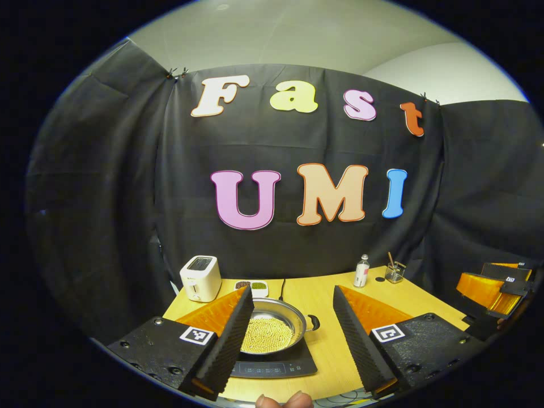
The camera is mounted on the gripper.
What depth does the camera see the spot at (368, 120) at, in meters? 0.728 meters
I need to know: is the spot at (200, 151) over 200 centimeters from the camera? no
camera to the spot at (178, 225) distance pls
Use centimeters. 82.7 centimeters
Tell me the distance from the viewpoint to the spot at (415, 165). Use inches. 29.4 inches
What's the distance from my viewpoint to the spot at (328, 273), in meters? 0.846 meters
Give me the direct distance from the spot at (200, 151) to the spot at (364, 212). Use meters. 0.848 meters
